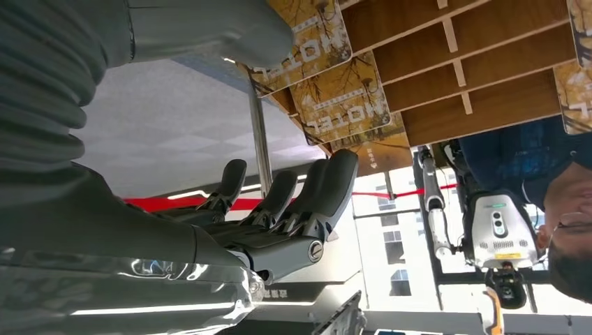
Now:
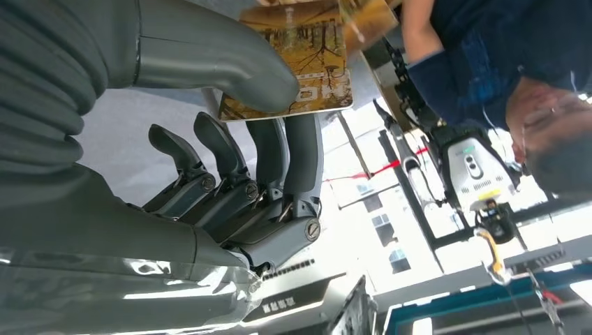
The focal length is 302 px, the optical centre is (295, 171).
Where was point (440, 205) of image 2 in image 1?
[453, 252]
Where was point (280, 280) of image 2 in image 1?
hidden
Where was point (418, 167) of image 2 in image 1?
[441, 208]
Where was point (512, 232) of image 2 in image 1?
[522, 298]
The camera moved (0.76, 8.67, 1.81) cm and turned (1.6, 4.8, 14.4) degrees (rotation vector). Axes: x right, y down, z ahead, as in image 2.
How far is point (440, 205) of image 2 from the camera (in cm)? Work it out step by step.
Same point in image 1: (453, 252)
Lens distortion: small
Without the rotation = (453, 252) rotated by (-1.6, -4.8, -14.4) degrees = (438, 220)
Shift in y = 220 - 205 = 15 px
Pixels from centre = 220 - 171 = 49 px
Depth = (focal length · move down - pixels from centre · move ahead) / shift = (302 · 8.67 - 49 · 1.81) / 15 = (2618.34 - 88.69) / 15 = 2529.65 / 15 = 168.6 cm
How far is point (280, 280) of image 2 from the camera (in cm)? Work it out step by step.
Same point in image 1: hidden, so can't triangulate
Estimated depth ≈ 549.6 cm
